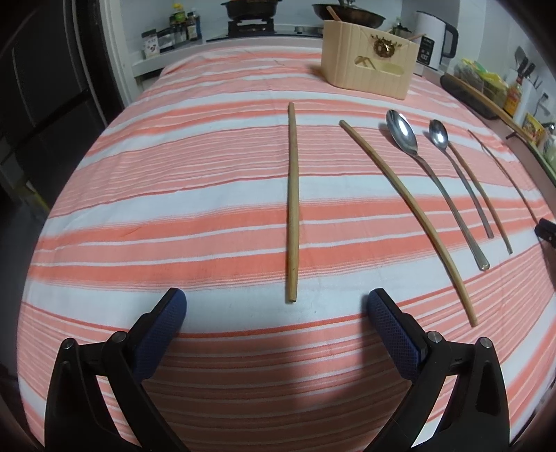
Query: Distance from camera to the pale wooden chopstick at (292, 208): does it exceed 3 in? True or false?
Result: True.
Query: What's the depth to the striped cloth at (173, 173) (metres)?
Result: About 0.168 m.
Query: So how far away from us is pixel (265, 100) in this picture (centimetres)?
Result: About 24.7 cm.
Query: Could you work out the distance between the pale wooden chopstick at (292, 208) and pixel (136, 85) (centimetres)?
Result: About 76.0 cm.
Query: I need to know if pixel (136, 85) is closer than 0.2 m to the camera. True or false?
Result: False.
